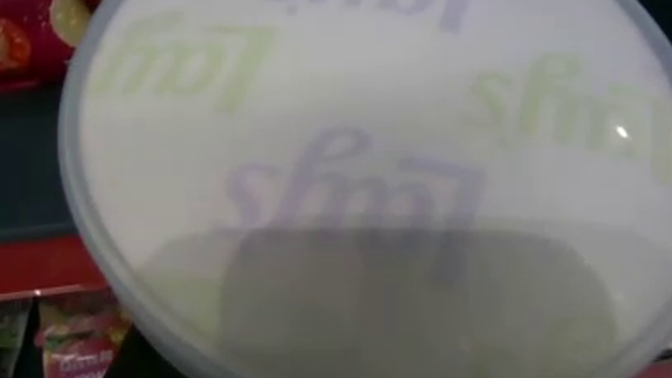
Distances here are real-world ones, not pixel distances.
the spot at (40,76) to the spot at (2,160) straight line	93 millimetres
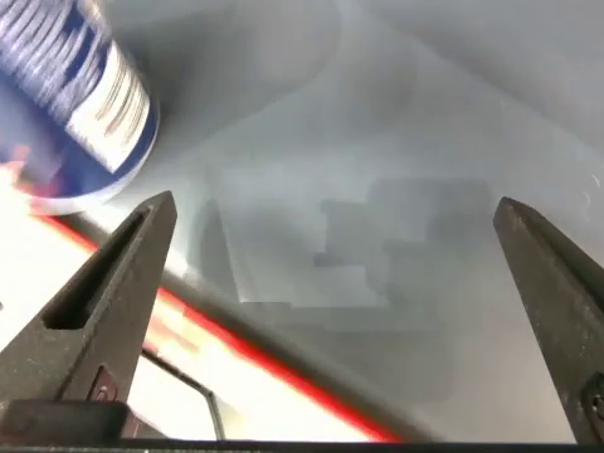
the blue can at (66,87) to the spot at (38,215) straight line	64 millimetres
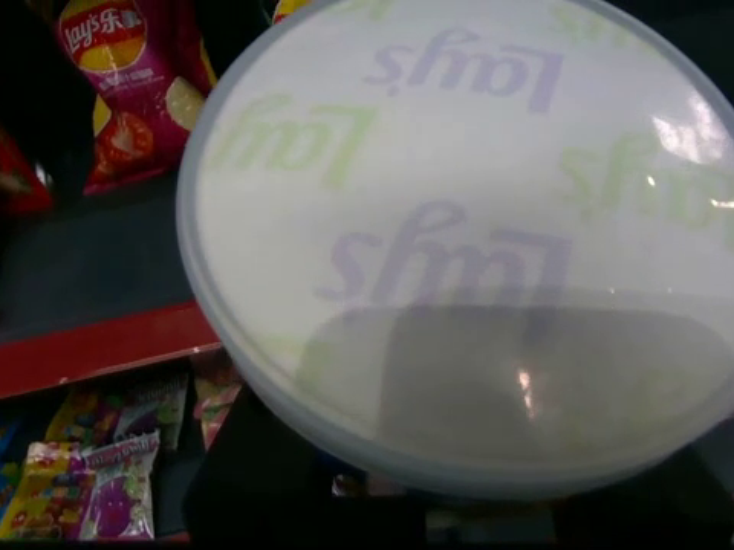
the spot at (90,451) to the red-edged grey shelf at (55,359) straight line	437 millimetres
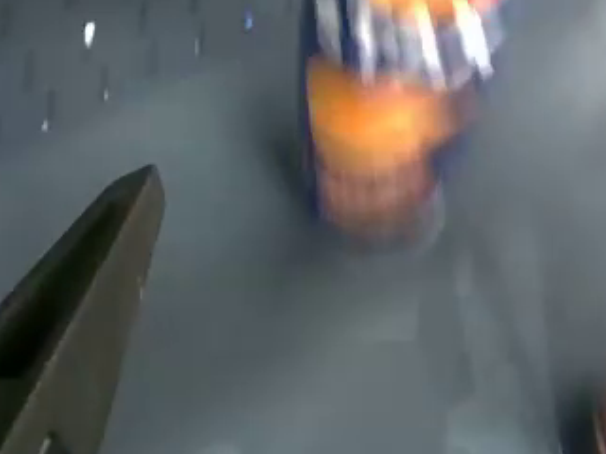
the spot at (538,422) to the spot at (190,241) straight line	155 millimetres
